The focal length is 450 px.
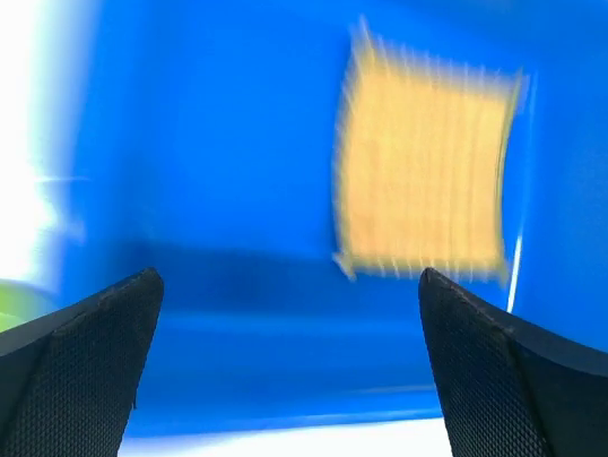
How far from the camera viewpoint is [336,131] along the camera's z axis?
0.45 meters

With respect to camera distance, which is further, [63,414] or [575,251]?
[575,251]

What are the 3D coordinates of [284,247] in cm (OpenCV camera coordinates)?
(-1.9, 1.8, 42.3)

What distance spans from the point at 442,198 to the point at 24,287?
1.330 ft

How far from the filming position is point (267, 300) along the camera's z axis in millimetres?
416

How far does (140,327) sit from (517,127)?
1.768 ft

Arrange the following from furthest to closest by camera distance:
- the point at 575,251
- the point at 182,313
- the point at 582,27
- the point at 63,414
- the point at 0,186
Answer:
the point at 575,251 → the point at 582,27 → the point at 182,313 → the point at 0,186 → the point at 63,414

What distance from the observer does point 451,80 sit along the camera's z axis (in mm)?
499

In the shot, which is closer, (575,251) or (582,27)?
(582,27)

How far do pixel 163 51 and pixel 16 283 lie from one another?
21.5 centimetres

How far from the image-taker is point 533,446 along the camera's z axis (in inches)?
2.91

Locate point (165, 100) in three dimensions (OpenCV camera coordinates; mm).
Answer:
(-116, -108, 372)

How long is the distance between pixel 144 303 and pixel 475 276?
0.45 meters

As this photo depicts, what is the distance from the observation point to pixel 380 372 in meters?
0.47

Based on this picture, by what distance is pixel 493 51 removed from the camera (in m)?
0.49

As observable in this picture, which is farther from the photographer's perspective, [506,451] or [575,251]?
[575,251]

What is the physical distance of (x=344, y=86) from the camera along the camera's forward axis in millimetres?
452

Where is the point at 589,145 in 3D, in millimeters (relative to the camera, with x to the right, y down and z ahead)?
(330, -96, 506)

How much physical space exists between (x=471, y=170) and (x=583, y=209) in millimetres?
135

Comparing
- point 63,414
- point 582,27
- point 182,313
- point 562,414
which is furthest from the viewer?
point 582,27

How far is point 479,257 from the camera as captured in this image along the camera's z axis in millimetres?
510

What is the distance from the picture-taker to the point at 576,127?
0.52 meters

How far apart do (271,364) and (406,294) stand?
0.538 ft
